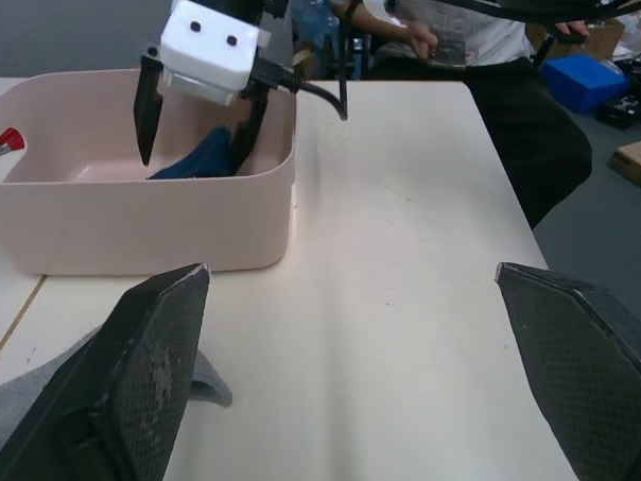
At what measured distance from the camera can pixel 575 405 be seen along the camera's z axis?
72 millimetres

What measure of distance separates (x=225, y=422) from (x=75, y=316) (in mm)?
142

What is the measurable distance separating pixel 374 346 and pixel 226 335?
0.098 meters

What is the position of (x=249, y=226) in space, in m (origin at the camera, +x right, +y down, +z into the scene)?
(-0.047, -0.009, 0.277)

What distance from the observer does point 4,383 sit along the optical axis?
10.04 inches

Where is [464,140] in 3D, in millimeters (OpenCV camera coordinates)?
(151, -105, 441)

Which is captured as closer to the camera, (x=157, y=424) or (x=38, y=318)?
(x=157, y=424)

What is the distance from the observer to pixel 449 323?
0.282m

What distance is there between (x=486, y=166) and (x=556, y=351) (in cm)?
36.4

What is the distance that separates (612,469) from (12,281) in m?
0.382

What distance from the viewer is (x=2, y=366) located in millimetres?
269

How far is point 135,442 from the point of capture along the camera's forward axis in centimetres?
6.0

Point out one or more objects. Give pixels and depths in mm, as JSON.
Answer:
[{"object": "crumpled royal blue sock", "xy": [202, 157], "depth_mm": 342}]

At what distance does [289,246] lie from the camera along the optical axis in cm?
33.7

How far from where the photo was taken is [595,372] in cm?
6.6

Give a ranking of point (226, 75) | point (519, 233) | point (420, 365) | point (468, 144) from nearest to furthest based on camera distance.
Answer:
point (226, 75) < point (420, 365) < point (519, 233) < point (468, 144)

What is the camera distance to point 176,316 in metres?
0.078

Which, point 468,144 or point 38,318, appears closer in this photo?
point 38,318
